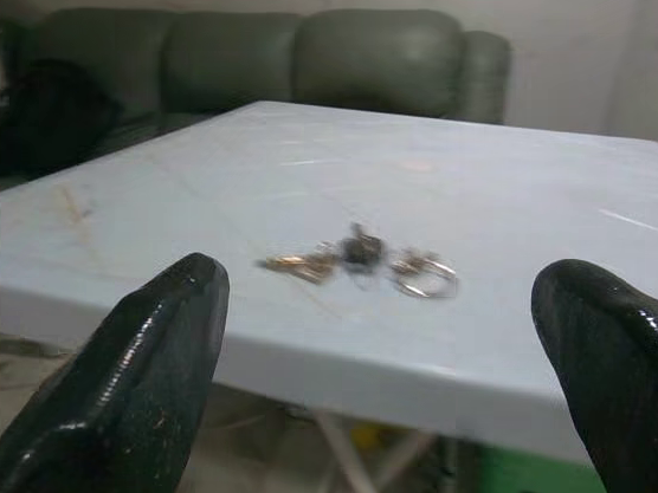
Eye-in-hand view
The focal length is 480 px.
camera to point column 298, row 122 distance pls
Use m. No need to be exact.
It's 0.85 m away.

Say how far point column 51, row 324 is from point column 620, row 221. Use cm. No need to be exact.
That's roughly 48 cm.

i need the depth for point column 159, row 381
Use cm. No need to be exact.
About 7 cm.

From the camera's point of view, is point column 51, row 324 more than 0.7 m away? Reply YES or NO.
NO.

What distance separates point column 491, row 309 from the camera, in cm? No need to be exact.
That's 30 cm.

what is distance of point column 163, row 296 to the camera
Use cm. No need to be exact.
It's 8 cm away.

